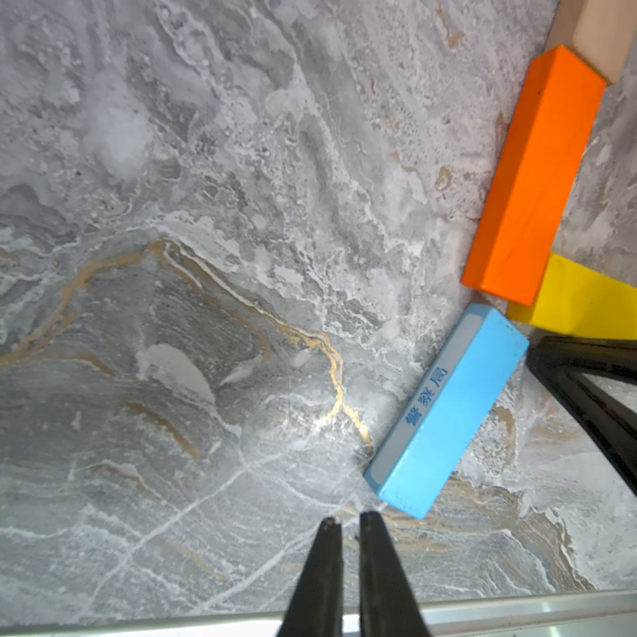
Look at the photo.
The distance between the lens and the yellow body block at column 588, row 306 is 16.3 cm.
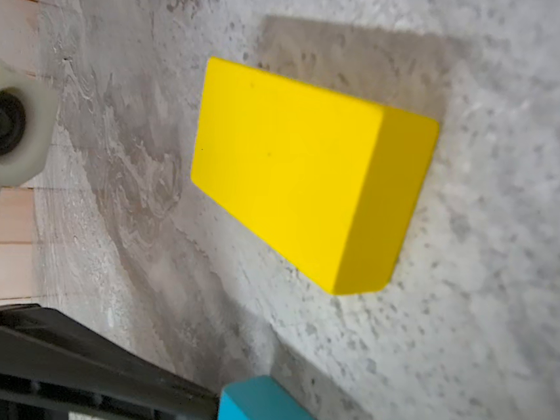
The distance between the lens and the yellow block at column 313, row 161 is 7.8 cm.
